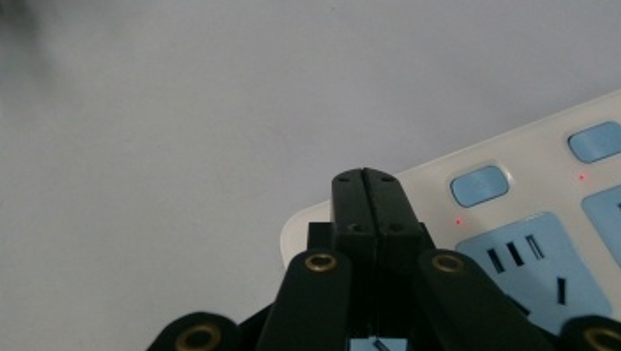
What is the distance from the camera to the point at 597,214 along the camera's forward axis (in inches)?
4.54

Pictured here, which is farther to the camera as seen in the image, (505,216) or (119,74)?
(119,74)

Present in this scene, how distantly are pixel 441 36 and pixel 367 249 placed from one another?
153 millimetres

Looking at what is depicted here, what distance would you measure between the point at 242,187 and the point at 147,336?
0.259 feet

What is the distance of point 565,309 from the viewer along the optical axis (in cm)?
10.8

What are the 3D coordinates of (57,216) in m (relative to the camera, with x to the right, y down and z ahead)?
(-0.142, 0.023, 0.219)

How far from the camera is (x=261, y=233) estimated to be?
0.178m

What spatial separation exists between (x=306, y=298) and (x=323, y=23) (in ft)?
0.615

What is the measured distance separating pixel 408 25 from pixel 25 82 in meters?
0.267

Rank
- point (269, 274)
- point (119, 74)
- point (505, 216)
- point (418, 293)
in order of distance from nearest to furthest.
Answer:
point (418, 293) → point (505, 216) → point (269, 274) → point (119, 74)

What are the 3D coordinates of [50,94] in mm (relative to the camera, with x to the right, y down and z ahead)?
(-177, -55, 264)

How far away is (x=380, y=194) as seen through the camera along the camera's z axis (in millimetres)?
90

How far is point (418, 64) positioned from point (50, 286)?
0.220 metres

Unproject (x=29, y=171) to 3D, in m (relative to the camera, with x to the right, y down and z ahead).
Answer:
(-0.174, -0.002, 0.241)

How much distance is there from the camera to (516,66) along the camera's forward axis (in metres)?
0.172

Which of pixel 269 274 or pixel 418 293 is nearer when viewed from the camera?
pixel 418 293

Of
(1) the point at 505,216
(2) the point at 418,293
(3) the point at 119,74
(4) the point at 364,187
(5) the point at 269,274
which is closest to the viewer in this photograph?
(2) the point at 418,293

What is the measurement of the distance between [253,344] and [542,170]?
0.112 meters

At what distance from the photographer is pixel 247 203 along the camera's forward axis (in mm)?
186

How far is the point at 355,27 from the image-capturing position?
0.208 metres

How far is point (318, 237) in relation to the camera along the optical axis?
8.8 centimetres

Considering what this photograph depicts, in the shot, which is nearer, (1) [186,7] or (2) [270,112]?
(2) [270,112]

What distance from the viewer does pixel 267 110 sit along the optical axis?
204 mm
